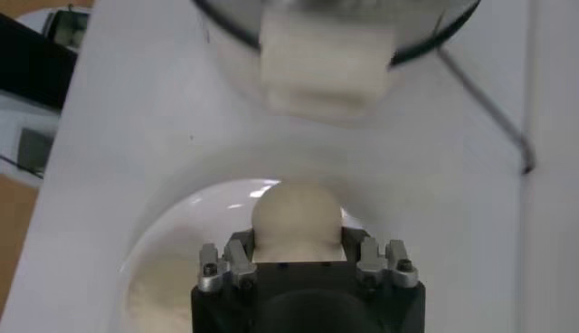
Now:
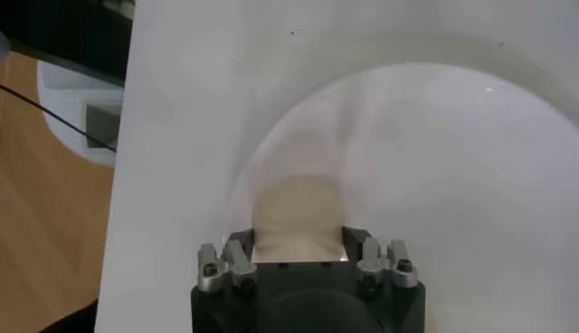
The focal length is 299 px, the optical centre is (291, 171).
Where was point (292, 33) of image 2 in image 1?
[192, 137]
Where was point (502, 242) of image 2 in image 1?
hidden
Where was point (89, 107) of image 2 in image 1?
[25, 130]
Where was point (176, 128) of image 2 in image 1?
[89, 202]
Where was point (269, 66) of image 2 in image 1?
[170, 161]
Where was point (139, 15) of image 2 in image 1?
[70, 106]
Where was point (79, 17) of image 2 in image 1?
[24, 54]
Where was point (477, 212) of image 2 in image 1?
hidden
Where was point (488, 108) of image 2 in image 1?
hidden
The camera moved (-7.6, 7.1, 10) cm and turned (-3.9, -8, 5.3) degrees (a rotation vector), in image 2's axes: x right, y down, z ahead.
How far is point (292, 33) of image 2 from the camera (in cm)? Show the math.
Same point in image 1: (192, 137)
Lens distortion: small
Without the rotation = (192, 137) rotated by (3.9, 8, -5.3) degrees = (232, 125)
Disparity in y = 125 − 33 = 92 px
Pixels from centre = 125 − 171 = -46 px
Depth = (focal length × move down − pixels from centre × move ahead) / disparity = (299 × 7.1 − (-46) × 10) / 92 = (2122.9 − (-460)) / 92 = 2582.9 / 92 = 28.1 cm
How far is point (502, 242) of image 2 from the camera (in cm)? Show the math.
Same point in image 1: hidden, so can't triangulate
Depth ≈ 24.6 cm
